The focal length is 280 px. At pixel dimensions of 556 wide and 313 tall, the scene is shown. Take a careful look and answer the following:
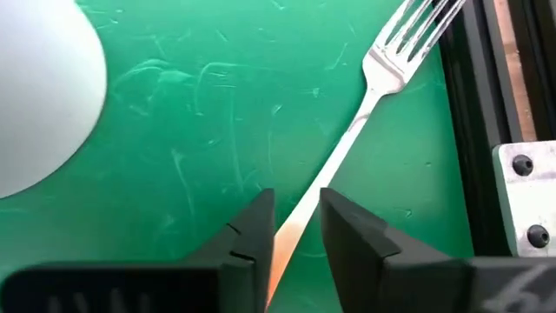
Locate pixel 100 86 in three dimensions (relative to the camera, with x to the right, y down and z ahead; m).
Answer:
(-0.080, -0.031, 0.126)

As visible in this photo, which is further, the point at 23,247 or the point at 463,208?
the point at 463,208

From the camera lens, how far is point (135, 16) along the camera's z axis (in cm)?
13.8

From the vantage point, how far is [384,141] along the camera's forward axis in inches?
5.60

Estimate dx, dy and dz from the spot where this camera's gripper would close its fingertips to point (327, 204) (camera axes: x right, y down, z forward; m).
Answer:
(0.006, -0.002, -0.016)

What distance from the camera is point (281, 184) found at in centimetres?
13.2

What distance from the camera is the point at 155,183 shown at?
0.12 metres

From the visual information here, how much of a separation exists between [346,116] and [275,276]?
3.25 inches

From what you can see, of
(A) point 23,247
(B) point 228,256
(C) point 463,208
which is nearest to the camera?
(B) point 228,256

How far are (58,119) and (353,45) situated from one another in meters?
0.14

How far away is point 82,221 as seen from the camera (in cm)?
12.1

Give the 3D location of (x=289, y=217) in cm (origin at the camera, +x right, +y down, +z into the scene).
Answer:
(0.6, 2.9, 12.9)

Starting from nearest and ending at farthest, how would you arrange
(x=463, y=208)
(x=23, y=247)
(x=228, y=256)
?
(x=228, y=256), (x=23, y=247), (x=463, y=208)

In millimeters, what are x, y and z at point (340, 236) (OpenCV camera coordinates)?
(19, 24, 83)

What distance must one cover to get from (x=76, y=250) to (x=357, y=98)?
0.15 meters

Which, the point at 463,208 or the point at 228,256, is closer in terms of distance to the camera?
the point at 228,256

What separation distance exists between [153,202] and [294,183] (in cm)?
6.4

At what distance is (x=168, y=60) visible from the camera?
0.445ft

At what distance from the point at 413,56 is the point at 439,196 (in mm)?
75

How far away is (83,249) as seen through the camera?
119 mm

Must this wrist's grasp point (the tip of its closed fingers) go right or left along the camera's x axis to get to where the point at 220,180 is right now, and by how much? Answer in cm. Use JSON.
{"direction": "left", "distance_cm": 3.7}

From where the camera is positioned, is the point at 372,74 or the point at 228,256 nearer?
the point at 228,256

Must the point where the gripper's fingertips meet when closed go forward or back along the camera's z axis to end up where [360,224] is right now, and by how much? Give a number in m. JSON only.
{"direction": "back", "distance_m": 0.034}

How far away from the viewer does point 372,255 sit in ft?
0.21

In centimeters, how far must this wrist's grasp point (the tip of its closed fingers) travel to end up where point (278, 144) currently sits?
3.7

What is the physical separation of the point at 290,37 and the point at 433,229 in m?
0.12

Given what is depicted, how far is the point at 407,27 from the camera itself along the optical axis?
15.3cm
